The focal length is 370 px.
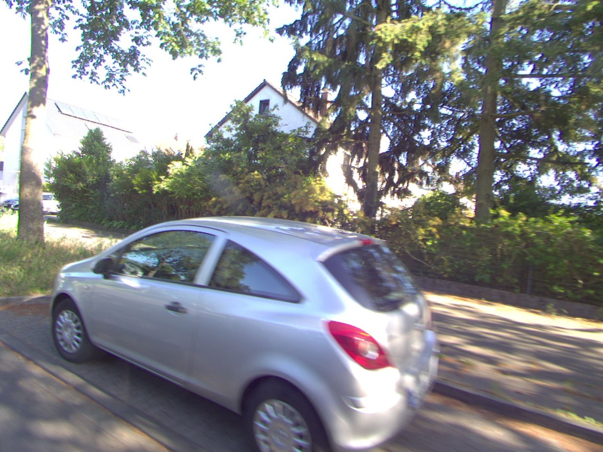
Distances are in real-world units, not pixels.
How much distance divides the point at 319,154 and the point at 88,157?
37.8ft

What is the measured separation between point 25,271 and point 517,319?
26.9 feet

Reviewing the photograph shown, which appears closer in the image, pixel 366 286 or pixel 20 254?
pixel 366 286

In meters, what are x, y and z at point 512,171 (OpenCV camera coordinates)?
(7.25, -1.78, 12.67)

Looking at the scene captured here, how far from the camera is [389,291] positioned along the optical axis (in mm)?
2691

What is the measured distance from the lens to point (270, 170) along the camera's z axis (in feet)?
39.0

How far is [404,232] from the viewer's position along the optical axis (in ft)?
29.0

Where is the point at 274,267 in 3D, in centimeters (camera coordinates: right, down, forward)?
(-18, 26, 239)

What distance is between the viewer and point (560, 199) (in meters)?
9.28

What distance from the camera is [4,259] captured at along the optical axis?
608 centimetres

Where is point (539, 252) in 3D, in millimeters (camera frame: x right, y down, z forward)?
(4681, 503, 7195)

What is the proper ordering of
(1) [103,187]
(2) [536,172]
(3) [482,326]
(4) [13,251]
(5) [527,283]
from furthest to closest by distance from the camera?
(1) [103,187]
(2) [536,172]
(5) [527,283]
(4) [13,251]
(3) [482,326]

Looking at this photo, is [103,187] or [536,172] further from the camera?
[103,187]

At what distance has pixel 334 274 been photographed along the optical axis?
2253 mm

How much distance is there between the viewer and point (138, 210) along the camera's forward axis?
1427 centimetres

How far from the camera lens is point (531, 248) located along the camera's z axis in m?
8.52

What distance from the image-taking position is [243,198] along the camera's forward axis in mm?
11053

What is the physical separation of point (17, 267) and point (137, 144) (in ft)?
123

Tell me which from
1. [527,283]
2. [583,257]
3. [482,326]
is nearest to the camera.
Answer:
[482,326]

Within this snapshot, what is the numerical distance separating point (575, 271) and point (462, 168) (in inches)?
265

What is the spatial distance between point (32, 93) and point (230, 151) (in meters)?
6.83

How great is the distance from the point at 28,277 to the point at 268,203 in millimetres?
5713
